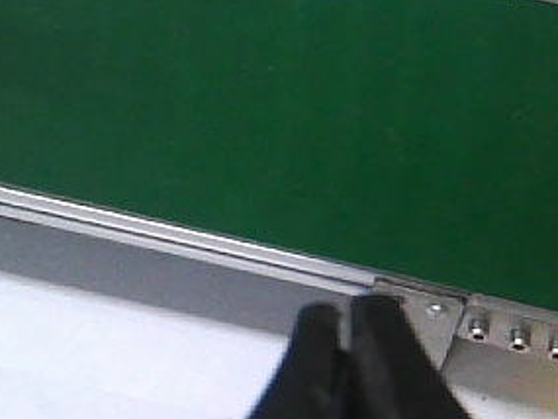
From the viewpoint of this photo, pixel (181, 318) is 41.0 centimetres away.
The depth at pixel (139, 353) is 40.1 centimetres.
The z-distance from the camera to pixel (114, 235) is 35.8 centimetres.
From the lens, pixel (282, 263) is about 34.8 centimetres away.
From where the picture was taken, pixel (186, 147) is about 36.8 centimetres away.
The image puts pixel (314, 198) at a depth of 35.8 centimetres.
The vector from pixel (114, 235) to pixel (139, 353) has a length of 6.4 centimetres.
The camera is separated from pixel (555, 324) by 33.4 centimetres.
